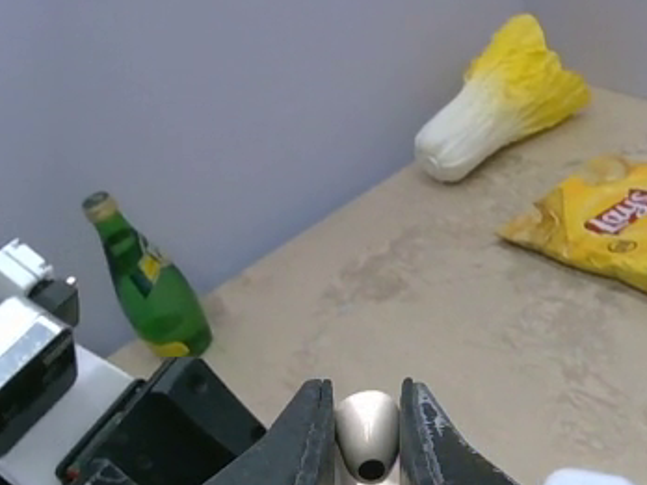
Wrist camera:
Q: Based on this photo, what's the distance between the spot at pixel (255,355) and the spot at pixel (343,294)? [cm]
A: 10.8 centimeters
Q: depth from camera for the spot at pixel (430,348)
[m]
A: 0.644 meters
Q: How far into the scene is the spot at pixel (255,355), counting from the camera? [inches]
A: 28.1 inches
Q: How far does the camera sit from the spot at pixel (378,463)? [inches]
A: 5.4 inches
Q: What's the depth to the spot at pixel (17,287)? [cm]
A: 26.3 centimeters
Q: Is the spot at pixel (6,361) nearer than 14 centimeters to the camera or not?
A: no
